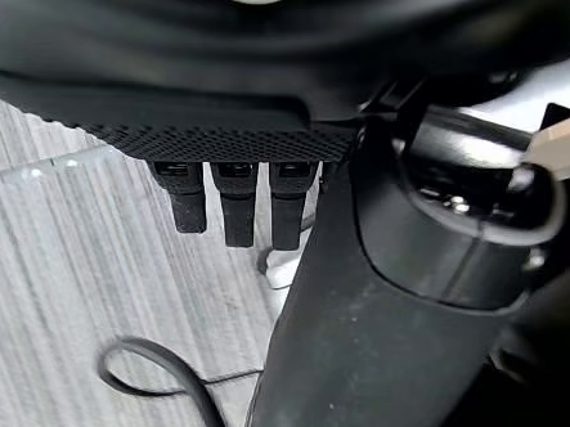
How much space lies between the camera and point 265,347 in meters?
0.632

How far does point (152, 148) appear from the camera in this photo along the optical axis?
87 millimetres

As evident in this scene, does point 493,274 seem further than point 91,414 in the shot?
No

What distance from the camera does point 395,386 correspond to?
79 mm

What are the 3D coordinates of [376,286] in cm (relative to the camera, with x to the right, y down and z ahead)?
(1.7, 1.3, 7.1)

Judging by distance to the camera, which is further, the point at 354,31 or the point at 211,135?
the point at 211,135

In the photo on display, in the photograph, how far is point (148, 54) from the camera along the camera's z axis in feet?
0.173

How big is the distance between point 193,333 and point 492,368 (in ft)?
1.936

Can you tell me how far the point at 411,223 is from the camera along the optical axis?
65mm

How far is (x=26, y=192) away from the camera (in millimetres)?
610

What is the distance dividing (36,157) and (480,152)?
2.294 ft

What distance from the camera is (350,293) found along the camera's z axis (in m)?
0.076

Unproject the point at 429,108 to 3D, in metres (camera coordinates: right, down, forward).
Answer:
(0.023, -0.017, 0.064)

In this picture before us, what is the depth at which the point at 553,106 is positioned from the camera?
2.58 inches

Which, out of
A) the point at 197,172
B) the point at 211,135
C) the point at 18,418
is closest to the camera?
the point at 211,135

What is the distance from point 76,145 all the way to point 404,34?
2.206 feet

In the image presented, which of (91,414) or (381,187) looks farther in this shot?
(91,414)

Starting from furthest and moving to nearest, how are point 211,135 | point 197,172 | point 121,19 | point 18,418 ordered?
point 18,418 → point 197,172 → point 211,135 → point 121,19

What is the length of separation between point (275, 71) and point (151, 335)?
2.097 ft

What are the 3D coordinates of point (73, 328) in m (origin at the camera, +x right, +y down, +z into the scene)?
(-0.338, 0.185, 0.604)

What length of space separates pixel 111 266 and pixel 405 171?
2.083 feet

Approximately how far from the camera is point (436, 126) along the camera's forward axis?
0.064m

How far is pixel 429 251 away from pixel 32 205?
69.1 cm
